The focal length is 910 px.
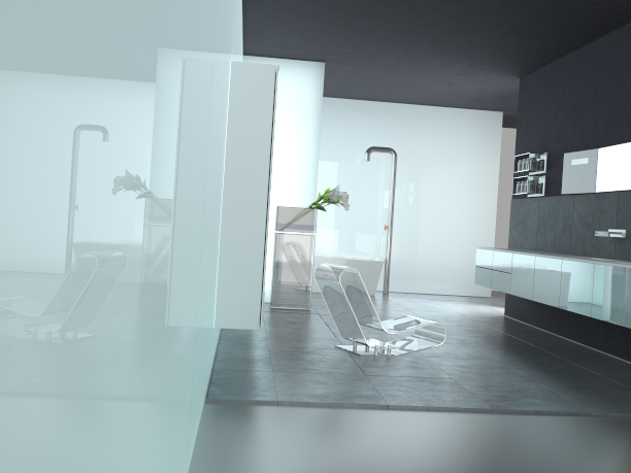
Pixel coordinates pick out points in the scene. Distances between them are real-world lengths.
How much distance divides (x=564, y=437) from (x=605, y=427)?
1.85ft

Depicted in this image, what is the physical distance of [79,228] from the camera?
116 centimetres

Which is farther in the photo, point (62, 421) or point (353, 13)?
point (353, 13)

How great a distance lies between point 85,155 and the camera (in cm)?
117

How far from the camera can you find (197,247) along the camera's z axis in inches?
162

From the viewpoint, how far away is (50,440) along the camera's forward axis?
106 centimetres

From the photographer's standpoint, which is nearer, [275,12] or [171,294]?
[171,294]

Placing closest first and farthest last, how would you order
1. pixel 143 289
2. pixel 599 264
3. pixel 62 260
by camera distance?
1. pixel 62 260
2. pixel 143 289
3. pixel 599 264

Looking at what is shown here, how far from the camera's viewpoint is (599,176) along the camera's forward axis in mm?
10705

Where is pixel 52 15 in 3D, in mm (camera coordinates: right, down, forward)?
(-263, -221, 933)

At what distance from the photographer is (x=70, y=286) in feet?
3.70

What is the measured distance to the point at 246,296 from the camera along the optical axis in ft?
25.1

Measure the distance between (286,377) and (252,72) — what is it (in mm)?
2535

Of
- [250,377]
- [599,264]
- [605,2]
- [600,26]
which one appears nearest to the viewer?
[250,377]

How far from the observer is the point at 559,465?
204 inches

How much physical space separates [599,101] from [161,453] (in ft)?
30.7

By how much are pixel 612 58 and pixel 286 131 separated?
5322 millimetres

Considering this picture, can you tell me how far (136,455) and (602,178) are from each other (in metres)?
9.44

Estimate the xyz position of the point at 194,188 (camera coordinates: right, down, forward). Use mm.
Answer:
(-466, -188, 3574)

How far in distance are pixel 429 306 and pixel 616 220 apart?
5518 mm

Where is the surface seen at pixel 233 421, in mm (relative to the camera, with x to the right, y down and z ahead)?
(-519, 1183, 5876)

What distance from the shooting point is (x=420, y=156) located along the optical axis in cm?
1817

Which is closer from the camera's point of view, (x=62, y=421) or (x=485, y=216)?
(x=62, y=421)
